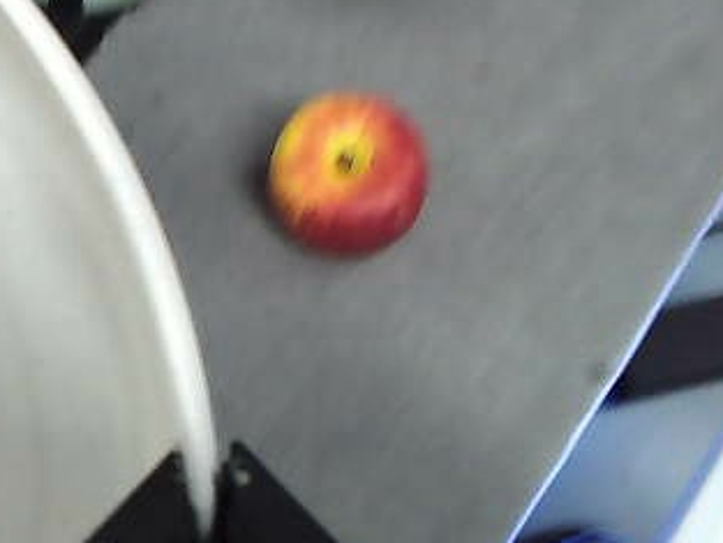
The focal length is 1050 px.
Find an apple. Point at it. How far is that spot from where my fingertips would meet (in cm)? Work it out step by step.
Where the fingertips would meet: pixel (209, 479), depth ≈ 13.3 cm
Apple: pixel (347, 167), depth ≈ 47.3 cm
Forward = object depth − fingertip depth = 47.3 − 13.3 = 34.0 cm
Right of the fingertips ≈ 6.2 cm
Down from the fingertips ≈ -7.2 cm
Straight-line distance = √(forward² + right² + down²) = √(34.0² + 6.2² + (-7.2)²) = 35.3 cm
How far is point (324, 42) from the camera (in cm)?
56.1
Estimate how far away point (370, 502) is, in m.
0.46
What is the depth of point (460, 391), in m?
0.48
